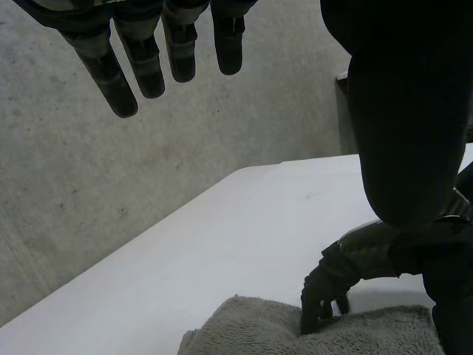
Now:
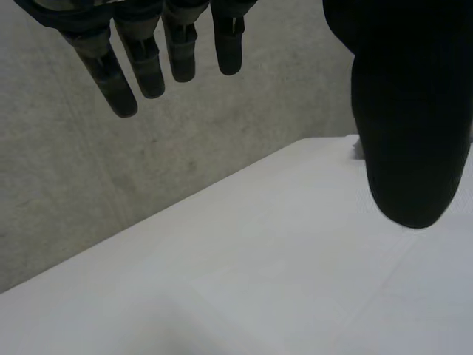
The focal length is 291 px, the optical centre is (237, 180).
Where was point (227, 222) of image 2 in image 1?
[160, 275]
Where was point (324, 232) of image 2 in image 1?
[259, 278]
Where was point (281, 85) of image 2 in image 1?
[213, 118]
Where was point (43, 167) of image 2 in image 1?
out of view
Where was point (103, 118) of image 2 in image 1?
[7, 174]
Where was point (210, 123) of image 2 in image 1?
[139, 164]
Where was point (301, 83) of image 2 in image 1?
[232, 114]
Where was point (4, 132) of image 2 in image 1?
out of view
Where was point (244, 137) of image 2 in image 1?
[179, 175]
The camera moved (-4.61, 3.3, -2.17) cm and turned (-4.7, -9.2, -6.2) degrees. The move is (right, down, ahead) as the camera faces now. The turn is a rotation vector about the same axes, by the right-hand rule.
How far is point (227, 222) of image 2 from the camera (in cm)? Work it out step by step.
Match in image 1: (160, 275)
Lens distortion: small
Without the rotation = (160, 275) rotated by (4.7, 9.2, 6.2) degrees = (201, 241)
Parallax in x = 201 - 227 = -26 px
Pixels from centre = 201 - 237 = -36 px
Depth = (focal length * move right - pixels from centre * move ahead) / parallax = (291 * (-4.61) - (-36) * (-2.17)) / (-26) = (-1341.51 - 78.12) / (-26) = -1419.63 / (-26) = 54.6 cm
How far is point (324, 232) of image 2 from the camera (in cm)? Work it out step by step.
Match in image 1: (259, 278)
Lens distortion: small
Without the rotation = (259, 278) rotated by (4.7, 9.2, 6.2) degrees = (296, 258)
Parallax in x = 296 - 324 = -28 px
Pixels from centre = 296 - 237 = 59 px
Depth = (focal length * move right - pixels from centre * move ahead) / parallax = (291 * (-4.61) - 59 * (-2.17)) / (-28) = (-1341.51 - (-128.03)) / (-28) = -1213.48 / (-28) = 43.3 cm
